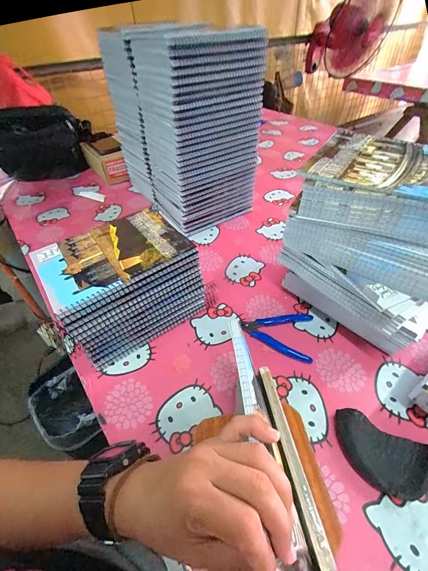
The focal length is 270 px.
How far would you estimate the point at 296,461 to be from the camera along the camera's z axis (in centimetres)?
22.0

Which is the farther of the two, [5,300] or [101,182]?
[5,300]

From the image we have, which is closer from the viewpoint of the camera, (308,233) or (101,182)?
(308,233)

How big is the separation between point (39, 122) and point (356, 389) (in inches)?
44.04

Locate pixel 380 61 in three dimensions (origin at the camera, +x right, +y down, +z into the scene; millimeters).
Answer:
(1229, -1658, 2022)

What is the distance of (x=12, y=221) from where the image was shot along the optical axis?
2.345 feet

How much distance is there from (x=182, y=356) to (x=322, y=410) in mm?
208

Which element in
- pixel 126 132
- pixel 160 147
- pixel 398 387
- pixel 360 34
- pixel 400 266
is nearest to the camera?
pixel 400 266

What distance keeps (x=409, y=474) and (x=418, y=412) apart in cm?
9.5

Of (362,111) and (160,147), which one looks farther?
(362,111)

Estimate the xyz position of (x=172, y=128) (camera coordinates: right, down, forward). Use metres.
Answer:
(-0.073, -0.276, 0.481)

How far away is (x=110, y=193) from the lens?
0.80 m

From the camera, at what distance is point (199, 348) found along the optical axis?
1.410 ft

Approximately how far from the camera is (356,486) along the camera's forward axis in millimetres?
300

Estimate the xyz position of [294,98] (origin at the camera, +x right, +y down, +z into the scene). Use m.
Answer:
(0.530, -1.223, 1.791)

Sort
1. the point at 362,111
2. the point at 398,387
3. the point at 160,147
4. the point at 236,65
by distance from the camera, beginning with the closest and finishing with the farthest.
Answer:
the point at 398,387 → the point at 236,65 → the point at 160,147 → the point at 362,111

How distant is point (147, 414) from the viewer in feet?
1.20

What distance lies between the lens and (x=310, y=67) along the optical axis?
1657mm

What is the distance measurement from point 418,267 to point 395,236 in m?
0.04

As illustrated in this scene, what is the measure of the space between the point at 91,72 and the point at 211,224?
1000 millimetres

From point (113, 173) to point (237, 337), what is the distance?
30.02 inches

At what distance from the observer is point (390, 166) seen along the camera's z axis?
12.94 inches

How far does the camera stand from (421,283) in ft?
1.04
